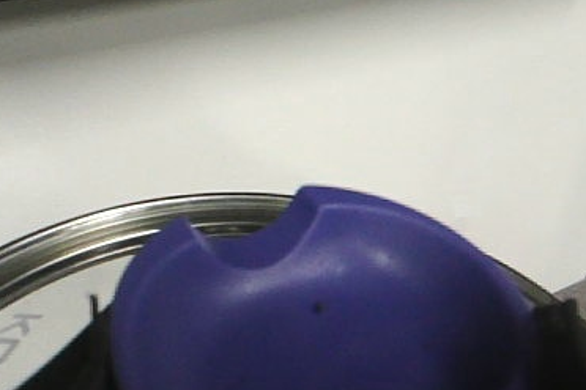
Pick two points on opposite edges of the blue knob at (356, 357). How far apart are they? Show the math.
Physical size ≈ 5.6 cm
Opposite edges: (114, 344), (531, 367)
Size in the image = √((531 − 114)² + (367 − 344)²) = 418 px
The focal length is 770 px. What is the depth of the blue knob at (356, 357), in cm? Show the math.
Distance = focal length × physical size / size in the image = 770 × 5.6 / 418 = 10.3 cm
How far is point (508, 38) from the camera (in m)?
0.480
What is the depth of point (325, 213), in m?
0.127
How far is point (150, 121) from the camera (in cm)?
36.9
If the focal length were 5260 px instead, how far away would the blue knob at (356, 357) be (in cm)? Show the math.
Distance = focal length × physical size / size in the image = 5260 × 5.6 / 418 = 70.5 cm
